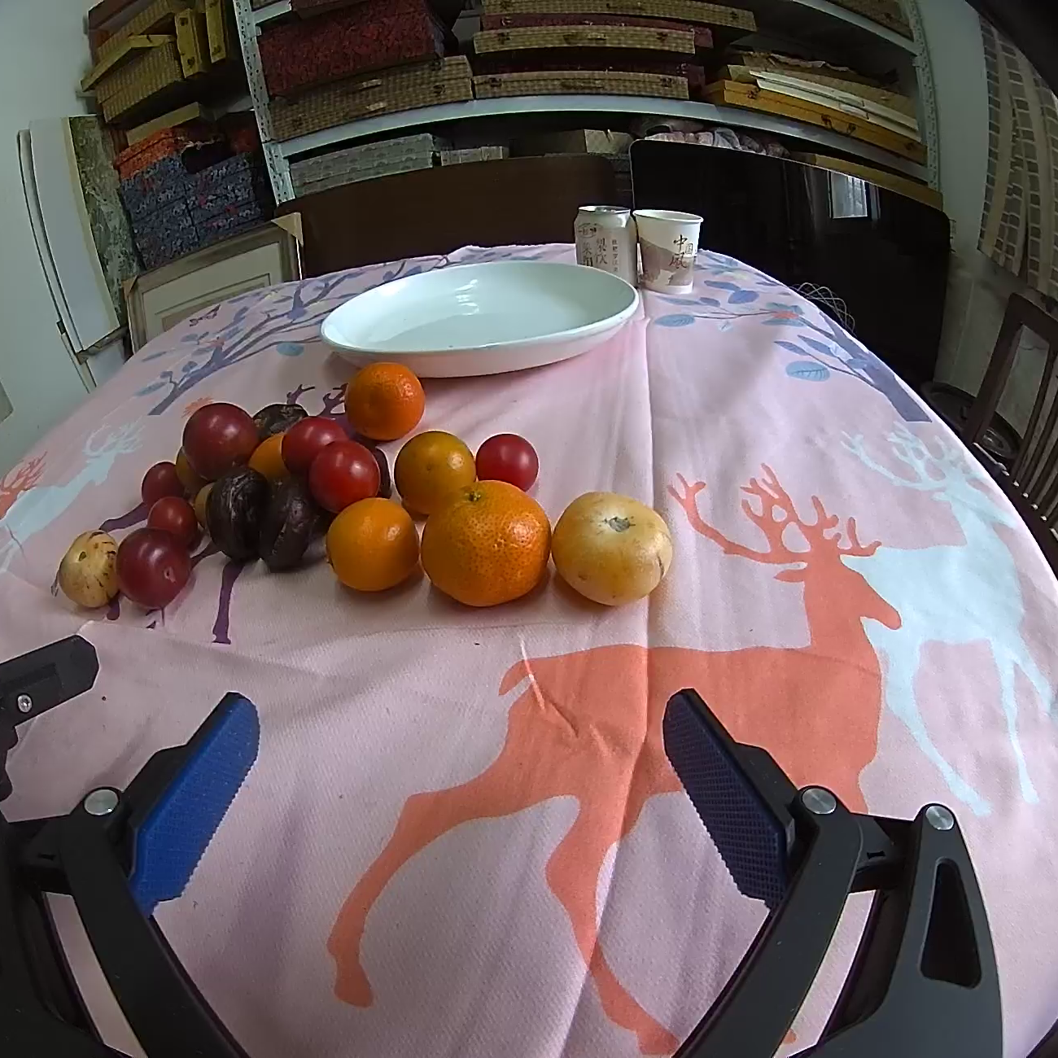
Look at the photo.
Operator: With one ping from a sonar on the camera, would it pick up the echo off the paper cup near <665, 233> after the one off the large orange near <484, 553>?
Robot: Yes
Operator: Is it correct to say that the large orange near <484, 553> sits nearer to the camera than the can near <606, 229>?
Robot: Yes
